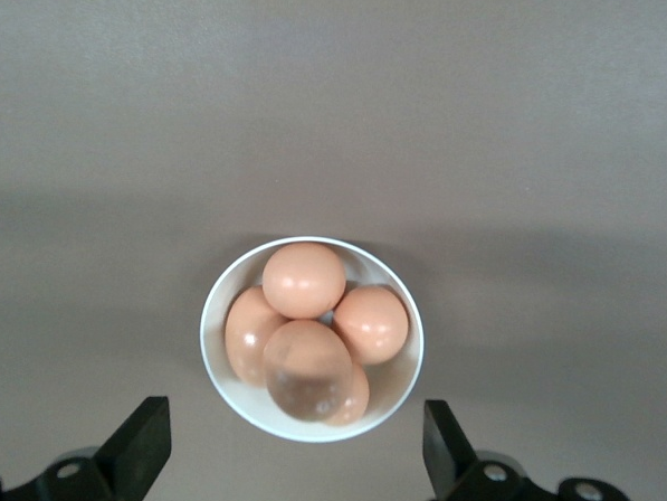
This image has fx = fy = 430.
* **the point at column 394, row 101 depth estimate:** 24.0 centimeters
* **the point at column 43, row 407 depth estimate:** 30.2 centimeters
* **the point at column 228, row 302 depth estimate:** 24.0 centimeters
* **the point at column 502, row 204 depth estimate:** 25.2 centimeters
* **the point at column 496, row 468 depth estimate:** 10.4 centimeters
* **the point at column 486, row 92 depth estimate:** 23.7 centimeters
